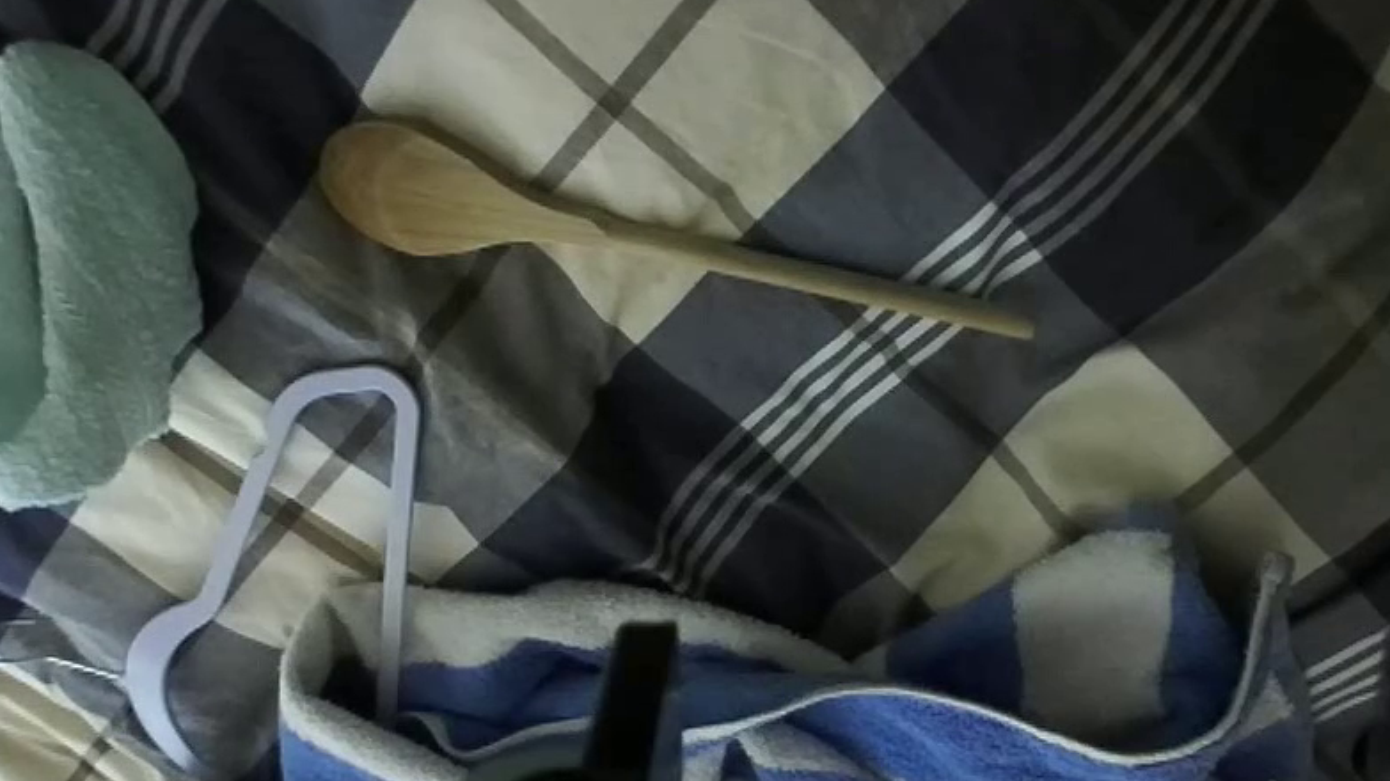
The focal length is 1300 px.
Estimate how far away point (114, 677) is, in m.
0.704
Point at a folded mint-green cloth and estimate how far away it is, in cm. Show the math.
Position in the image: (68, 276)
Edges: (63, 45), (78, 501)
Span in the image = √((78 − 63)² + (501 − 45)²) = 456 px
Actual span ≈ 17.9 cm
Depth = focal length × actual span / span in the image = 1300 × 17.9 / 456 = 51.0 cm
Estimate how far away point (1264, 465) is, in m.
0.574
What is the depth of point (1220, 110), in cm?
51.9
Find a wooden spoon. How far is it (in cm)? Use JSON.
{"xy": [647, 236], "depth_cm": 53.9}
